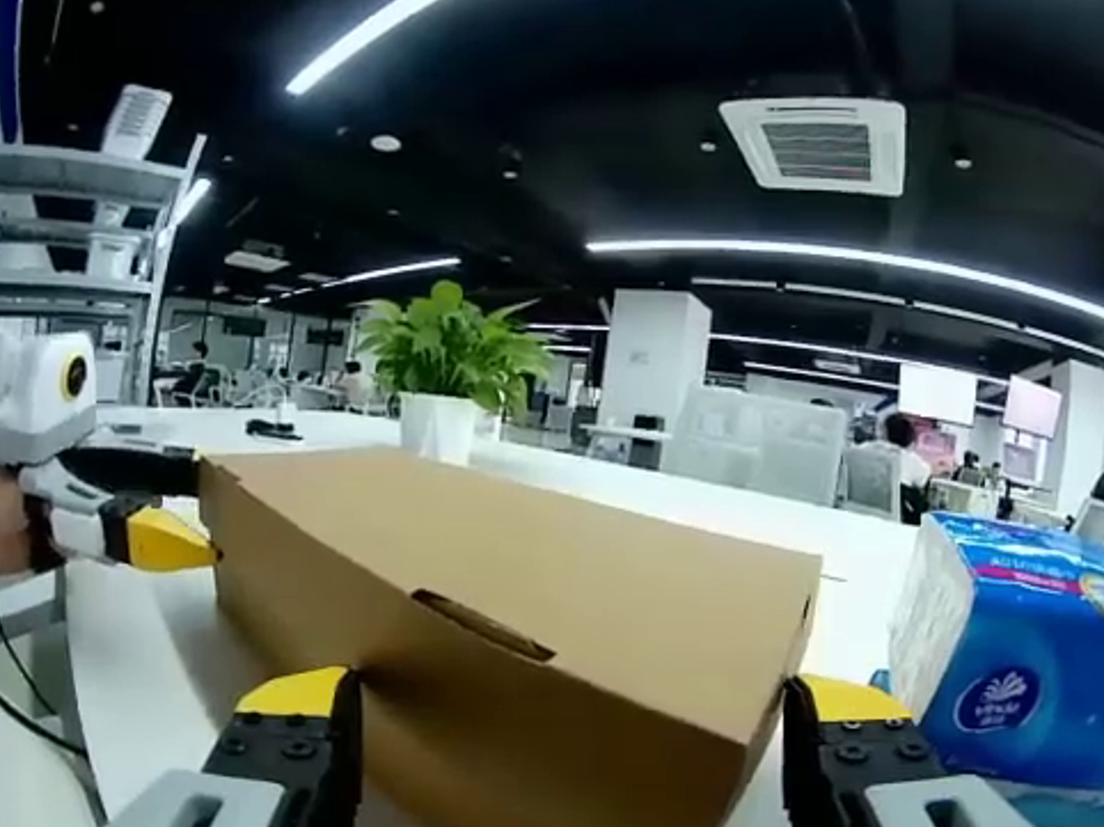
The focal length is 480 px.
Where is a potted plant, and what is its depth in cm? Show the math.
Location: (445, 365)
Opposite edges: (396, 392), (525, 331)
Apparent size = √((525 − 396)² + (392 − 331)²) = 143 px
Actual size ≈ 26.0 cm
Distance = focal length × actual size ÷ apparent size = 480 × 26.0 ÷ 143 = 87.3 cm
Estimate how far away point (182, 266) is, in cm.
437.5
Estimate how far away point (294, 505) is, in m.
0.158
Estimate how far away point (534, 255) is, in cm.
483.9
